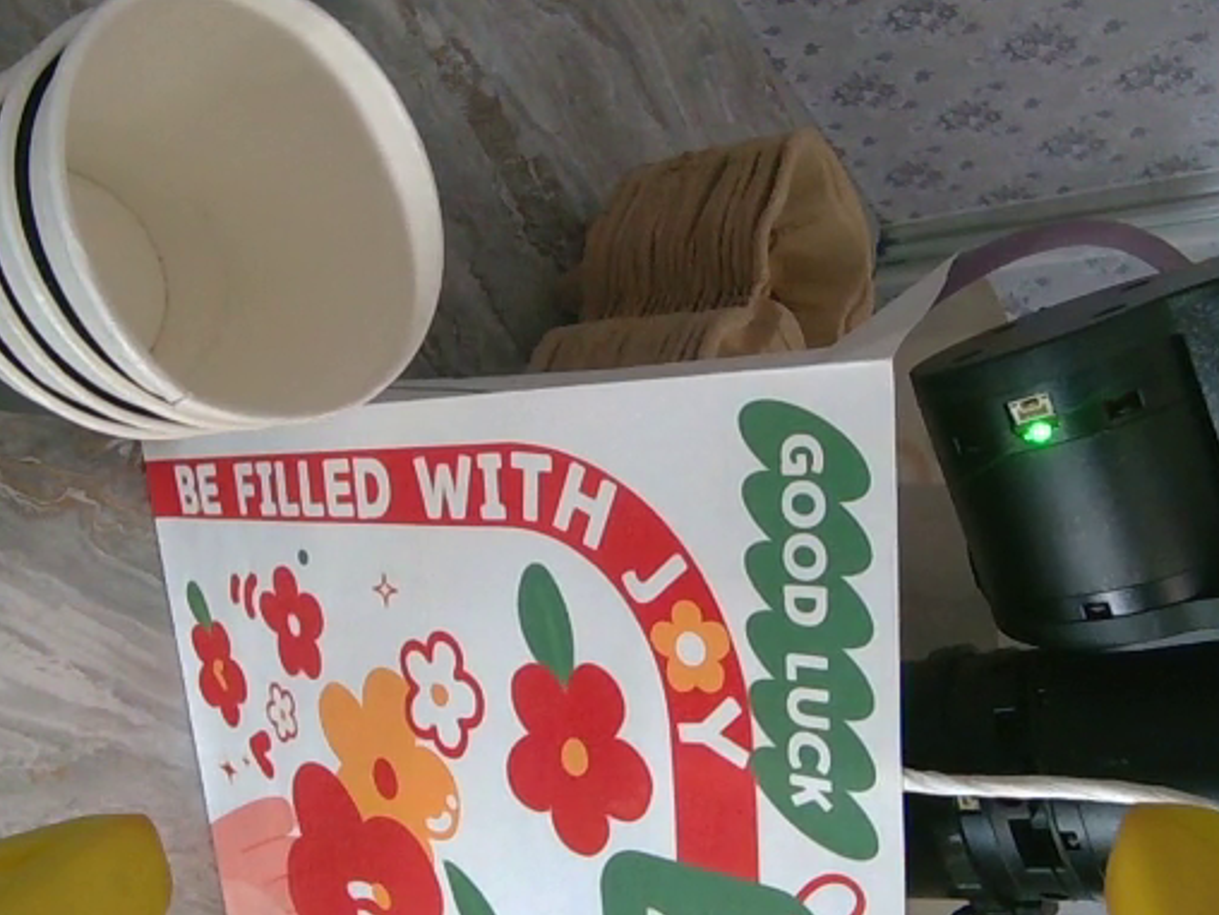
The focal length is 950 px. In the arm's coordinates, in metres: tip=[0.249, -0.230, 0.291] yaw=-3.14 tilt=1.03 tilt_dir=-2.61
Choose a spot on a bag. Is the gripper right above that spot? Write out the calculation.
Bag: at (538, 726)
Where the gripper would land: left of the picture
Gap right in the picture ≈ 0.101 m
Gap up in the picture ≈ -0.017 m
Picture right, in the arm's axes = (cos(yaw), sin(yaw)) = (cos(-3.14), sin(-3.14)) = (-1.000, -0.002)
Picture up, in the arm's axes = (-sin(yaw), cos(yaw)) = (0.002, -1.000)
Move = gap right * picture right + gap up * picture up = 0.101 * (-1.000, -0.002) + (-0.017) * (0.002, -1.000) = (-0.101, 0.017) m
Target = tip + move = (0.249, -0.230) + (-0.101, 0.017) = (0.148, -0.213) m
Length of the move = sqrt((-0.101)^2 + 0.017^2) = 0.102 m
Lined up (within 0.02 m)? 0.102 >= 0.02, so no
